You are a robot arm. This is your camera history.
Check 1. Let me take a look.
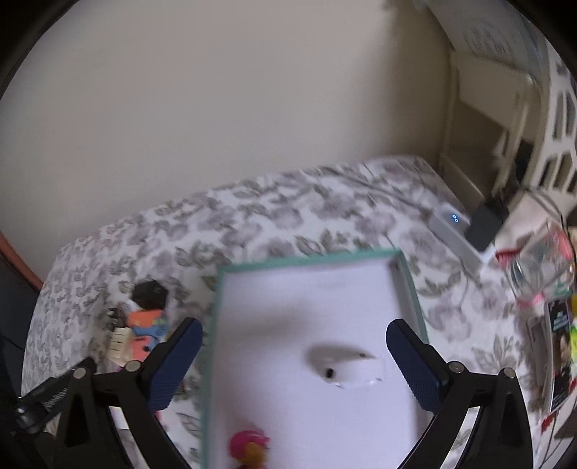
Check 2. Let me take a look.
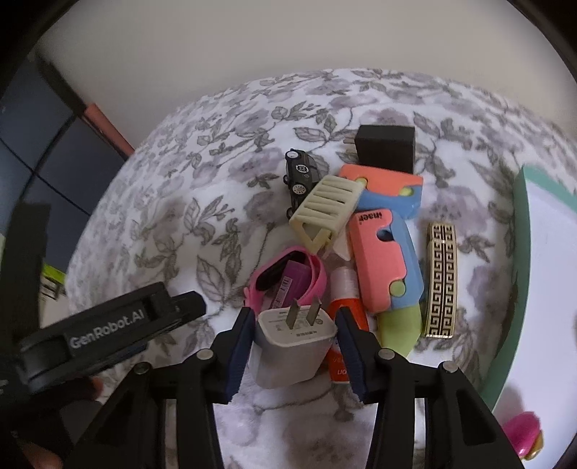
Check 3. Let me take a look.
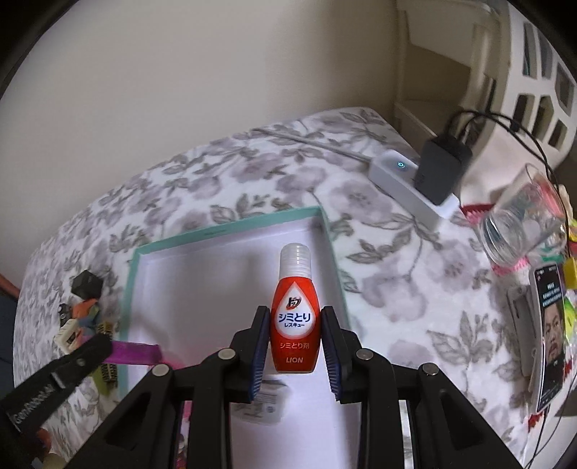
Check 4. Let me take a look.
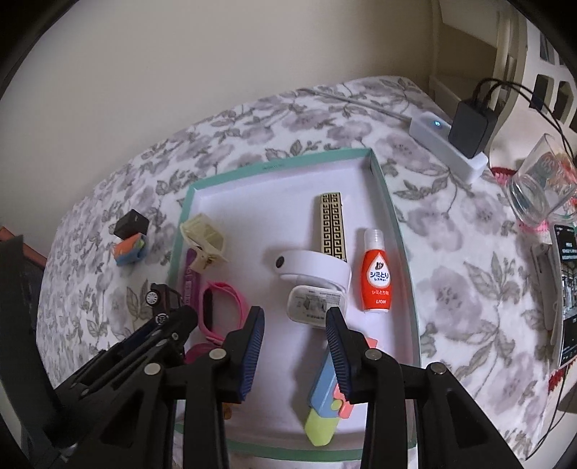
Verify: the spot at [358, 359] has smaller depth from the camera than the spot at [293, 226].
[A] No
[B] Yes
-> [B] Yes
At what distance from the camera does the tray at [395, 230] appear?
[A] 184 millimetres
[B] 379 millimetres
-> [A] 184 millimetres
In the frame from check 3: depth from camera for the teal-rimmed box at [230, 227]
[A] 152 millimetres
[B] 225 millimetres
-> [B] 225 millimetres
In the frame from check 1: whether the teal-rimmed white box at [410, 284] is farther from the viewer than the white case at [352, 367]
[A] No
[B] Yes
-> [B] Yes
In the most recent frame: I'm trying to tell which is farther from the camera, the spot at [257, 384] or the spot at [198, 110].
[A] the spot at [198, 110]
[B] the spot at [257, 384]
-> [A] the spot at [198, 110]
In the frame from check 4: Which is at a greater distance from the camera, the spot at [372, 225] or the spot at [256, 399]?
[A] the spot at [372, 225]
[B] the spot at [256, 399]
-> [A] the spot at [372, 225]
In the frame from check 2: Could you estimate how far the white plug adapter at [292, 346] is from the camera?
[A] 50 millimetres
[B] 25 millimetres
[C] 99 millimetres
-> [C] 99 millimetres
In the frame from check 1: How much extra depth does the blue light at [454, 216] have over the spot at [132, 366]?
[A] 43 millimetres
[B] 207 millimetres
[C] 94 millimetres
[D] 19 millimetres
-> [B] 207 millimetres
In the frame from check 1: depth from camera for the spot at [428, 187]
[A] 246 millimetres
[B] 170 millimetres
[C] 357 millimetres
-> [C] 357 millimetres
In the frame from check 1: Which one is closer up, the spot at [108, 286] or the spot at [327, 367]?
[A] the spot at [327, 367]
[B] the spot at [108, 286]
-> [A] the spot at [327, 367]
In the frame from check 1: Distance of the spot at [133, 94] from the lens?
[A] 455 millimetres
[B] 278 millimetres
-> [B] 278 millimetres
